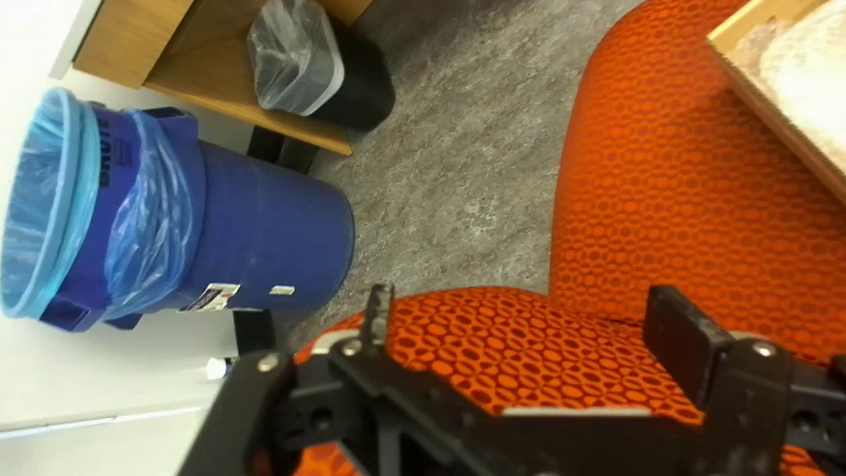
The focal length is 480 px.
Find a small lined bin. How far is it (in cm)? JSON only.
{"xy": [356, 82], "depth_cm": 144.5}
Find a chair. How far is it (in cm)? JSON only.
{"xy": [634, 217], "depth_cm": 52.9}
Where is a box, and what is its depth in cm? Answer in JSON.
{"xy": [776, 116], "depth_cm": 42.6}
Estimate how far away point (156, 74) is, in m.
1.24
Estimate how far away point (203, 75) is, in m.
1.34
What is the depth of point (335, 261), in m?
1.57
